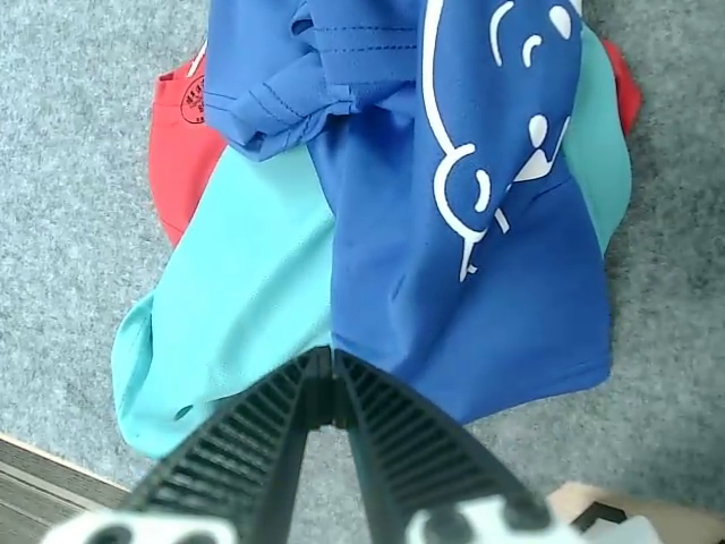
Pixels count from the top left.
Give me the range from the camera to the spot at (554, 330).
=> Around 20.9 centimeters
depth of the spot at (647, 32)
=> Around 23.5 centimeters
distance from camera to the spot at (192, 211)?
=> Around 28.1 centimeters
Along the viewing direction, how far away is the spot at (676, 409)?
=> Around 23.5 centimeters
